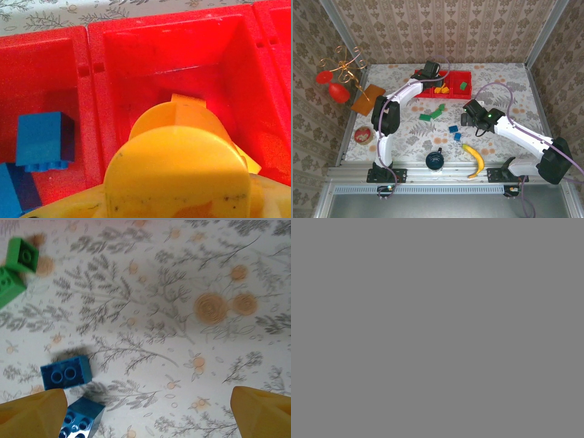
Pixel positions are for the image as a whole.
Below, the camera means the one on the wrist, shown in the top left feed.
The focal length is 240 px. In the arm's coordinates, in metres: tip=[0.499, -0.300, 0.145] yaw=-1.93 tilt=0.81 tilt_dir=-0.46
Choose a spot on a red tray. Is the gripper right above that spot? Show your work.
Red tray: pixel (167, 25)
Where the gripper would land: (185, 188)
Error right in the picture: about -0.007 m
Error up in the picture: about 0.107 m
Picture right, in the arm's axes = (cos(yaw), sin(yaw)) = (cos(-1.93), sin(-1.93)) = (-0.352, -0.936)
Picture up, in the arm's axes = (-sin(yaw), cos(yaw)) = (0.936, -0.352)
Move = error right * picture right + error up * picture up = -0.007 * (-0.352, -0.936) + 0.107 * (0.936, -0.352) = (0.103, -0.031) m
Goal = tip + move = (0.499, -0.300) + (0.103, -0.031) = (0.602, -0.331) m
Length of the move = sqrt(0.103^2 + (-0.031)^2) = 0.108 m
Lined up (within 0.02 m)? 0.108 >= 0.02, so no
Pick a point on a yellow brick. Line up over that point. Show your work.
Yellow brick: pixel (177, 168)
Where the gripper would land: (185, 188)
Error right in the picture: about -0.006 m
Error up in the picture: about 0.005 m
Picture right, in the arm's axes = (cos(yaw), sin(yaw)) = (cos(-1.93), sin(-1.93)) = (-0.352, -0.936)
Picture up, in the arm's axes = (-sin(yaw), cos(yaw)) = (0.936, -0.352)
Move = error right * picture right + error up * picture up = -0.006 * (-0.352, -0.936) + 0.005 * (0.936, -0.352) = (0.007, 0.004) m
Goal = tip + move = (0.499, -0.300) + (0.007, 0.004) = (0.506, -0.296) m
Length of the move = sqrt(0.007^2 + 0.004^2) = 0.008 m
Lined up before moving (within 0.02 m)? 0.008 < 0.02, so yes
